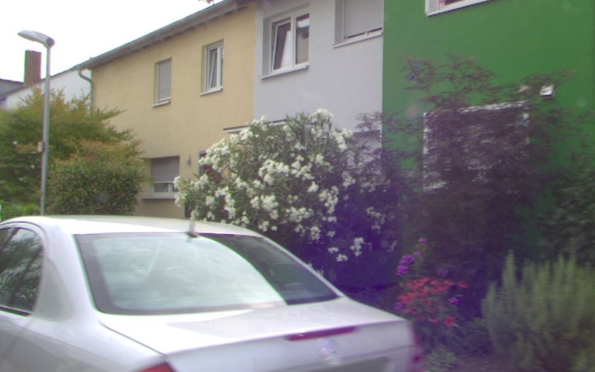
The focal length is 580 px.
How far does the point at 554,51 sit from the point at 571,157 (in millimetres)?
1406

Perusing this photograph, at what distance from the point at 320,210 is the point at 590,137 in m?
3.53

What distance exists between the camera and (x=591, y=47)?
700 centimetres

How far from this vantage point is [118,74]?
63.2 ft

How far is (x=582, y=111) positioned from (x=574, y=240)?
2.12 m

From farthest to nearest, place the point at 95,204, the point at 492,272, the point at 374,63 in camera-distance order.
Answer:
the point at 95,204
the point at 374,63
the point at 492,272

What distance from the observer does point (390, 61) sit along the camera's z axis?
958 cm

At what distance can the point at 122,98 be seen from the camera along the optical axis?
1895 centimetres

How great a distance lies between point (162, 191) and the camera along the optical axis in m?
17.9

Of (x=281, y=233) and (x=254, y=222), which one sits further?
(x=281, y=233)

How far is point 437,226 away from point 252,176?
2449 millimetres

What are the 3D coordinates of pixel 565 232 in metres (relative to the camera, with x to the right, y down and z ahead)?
(2.77, 0.46, 5.67)

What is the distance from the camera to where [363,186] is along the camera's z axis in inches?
277

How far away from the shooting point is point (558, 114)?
19.6ft

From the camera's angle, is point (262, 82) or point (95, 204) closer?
point (95, 204)

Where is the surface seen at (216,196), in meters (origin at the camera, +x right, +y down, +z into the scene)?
(-1.02, 0.14, 7.57)

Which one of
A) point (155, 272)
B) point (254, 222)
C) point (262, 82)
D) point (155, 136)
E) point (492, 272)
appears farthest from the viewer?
point (155, 136)

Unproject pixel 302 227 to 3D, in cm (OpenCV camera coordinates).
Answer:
(6, 47, 675)

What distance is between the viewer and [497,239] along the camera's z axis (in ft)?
20.5

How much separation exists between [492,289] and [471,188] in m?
1.18

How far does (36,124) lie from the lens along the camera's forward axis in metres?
14.7

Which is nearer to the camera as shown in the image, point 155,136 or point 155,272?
point 155,272

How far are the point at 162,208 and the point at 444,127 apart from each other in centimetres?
1184
